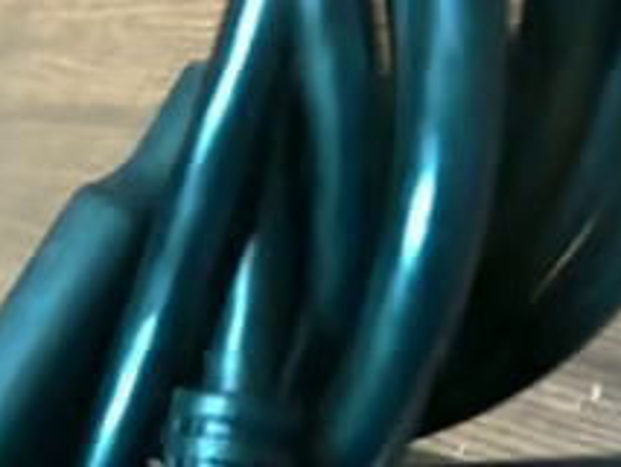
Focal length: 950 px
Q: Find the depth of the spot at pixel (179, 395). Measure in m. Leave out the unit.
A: 0.073
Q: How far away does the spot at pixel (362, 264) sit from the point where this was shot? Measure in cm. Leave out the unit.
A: 7.3
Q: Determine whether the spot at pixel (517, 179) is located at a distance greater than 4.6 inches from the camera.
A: no
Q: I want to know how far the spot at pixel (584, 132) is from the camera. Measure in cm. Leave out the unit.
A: 7.5
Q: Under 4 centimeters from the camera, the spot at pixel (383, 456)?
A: no
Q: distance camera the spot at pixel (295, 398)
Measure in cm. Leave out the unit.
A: 7.4
